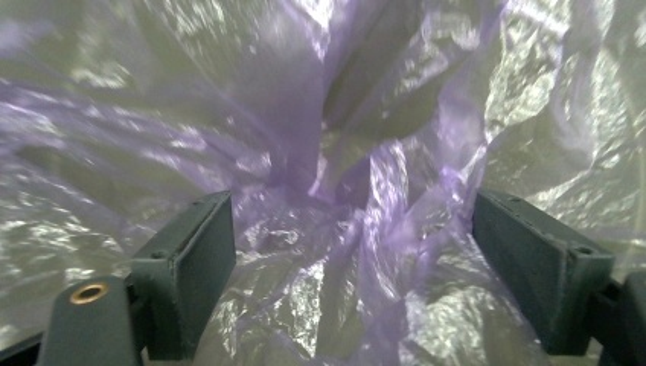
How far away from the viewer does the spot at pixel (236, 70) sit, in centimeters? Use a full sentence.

The spot at pixel (236, 70) is at a depth of 10.0 centimeters.

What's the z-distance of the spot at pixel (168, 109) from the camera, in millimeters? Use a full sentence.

The camera is separated from the spot at pixel (168, 109) by 97 millimeters.

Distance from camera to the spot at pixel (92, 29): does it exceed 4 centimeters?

Yes.

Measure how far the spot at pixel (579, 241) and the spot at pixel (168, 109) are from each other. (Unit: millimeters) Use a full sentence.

The distance from the spot at pixel (579, 241) to the spot at pixel (168, 109) is 107 millimeters.

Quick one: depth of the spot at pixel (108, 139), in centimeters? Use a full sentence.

The estimated depth of the spot at pixel (108, 139) from the camera is 8.7 centimeters.

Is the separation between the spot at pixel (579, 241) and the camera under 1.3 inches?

No.

